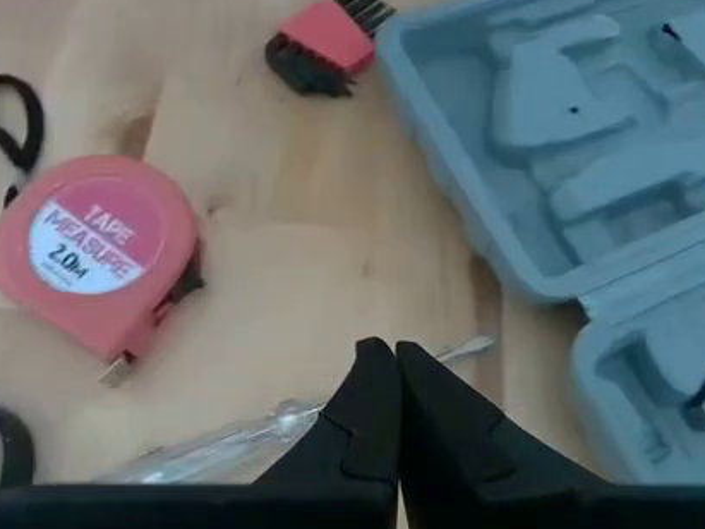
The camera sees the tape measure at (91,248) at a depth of 16.5 centimeters.
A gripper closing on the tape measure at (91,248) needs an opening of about 6.0 centimeters.
